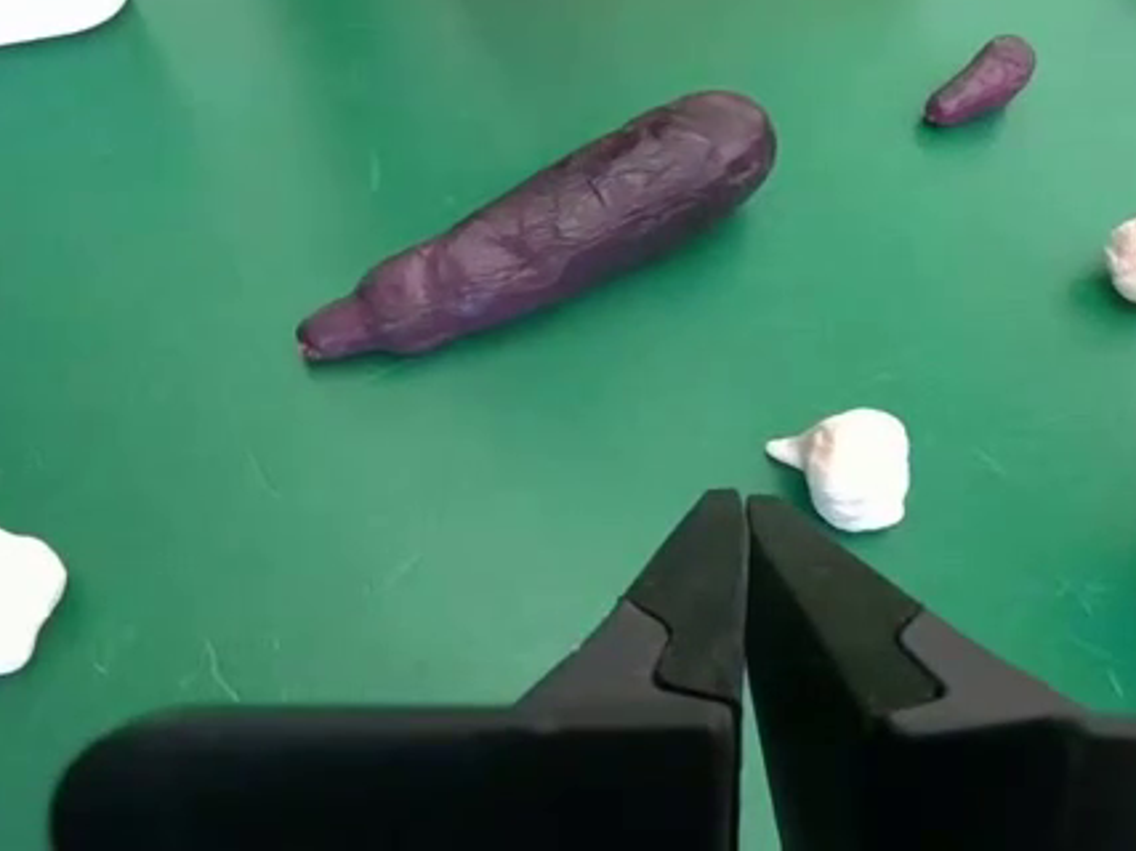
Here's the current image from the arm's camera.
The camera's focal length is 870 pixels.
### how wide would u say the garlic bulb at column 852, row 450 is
Something like 29 mm.

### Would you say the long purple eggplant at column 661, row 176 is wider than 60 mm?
no

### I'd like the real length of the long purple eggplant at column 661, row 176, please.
Roughly 154 mm.

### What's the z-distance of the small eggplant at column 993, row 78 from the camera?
342 mm from the camera.

